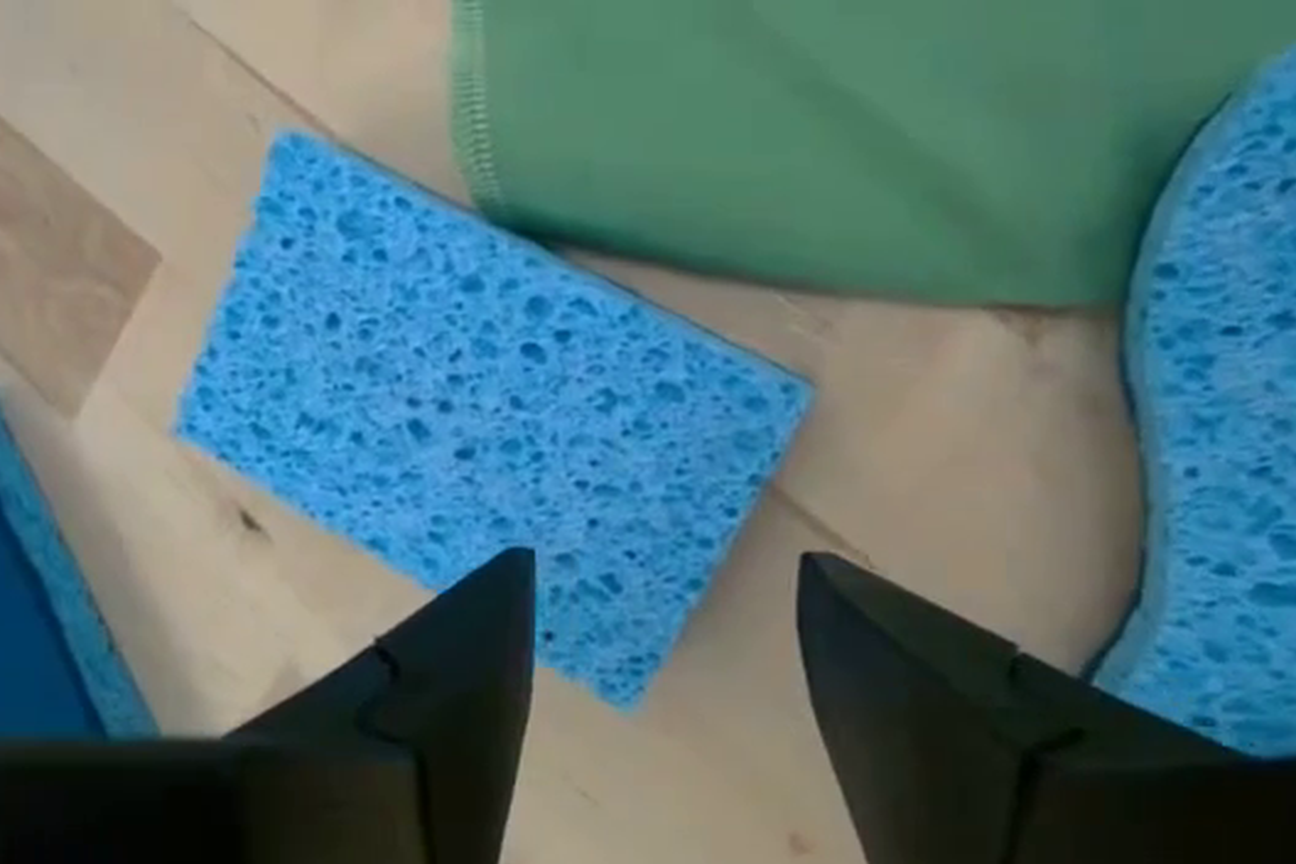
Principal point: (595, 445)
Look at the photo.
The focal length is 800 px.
Operator: How many centimetres is the light-blue sponge from the camera along each axis? The axes are x forward, y right, z down; give signed x, y, z.
Robot: (13.6, -1.8, -0.6)
